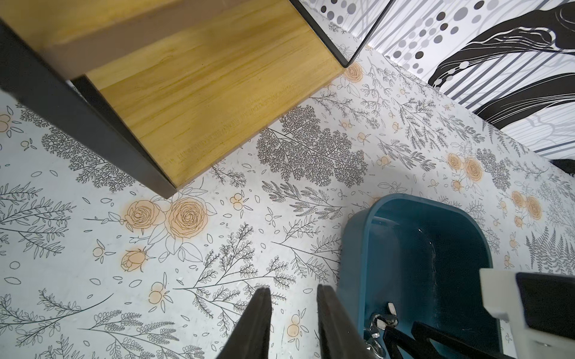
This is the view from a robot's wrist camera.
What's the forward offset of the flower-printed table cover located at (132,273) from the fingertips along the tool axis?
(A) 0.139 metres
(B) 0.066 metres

B

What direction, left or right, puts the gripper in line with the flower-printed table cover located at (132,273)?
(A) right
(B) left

B

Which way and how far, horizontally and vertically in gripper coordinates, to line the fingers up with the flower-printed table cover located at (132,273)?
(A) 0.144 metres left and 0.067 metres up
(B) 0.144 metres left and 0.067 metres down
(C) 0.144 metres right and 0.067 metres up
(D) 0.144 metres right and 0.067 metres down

B

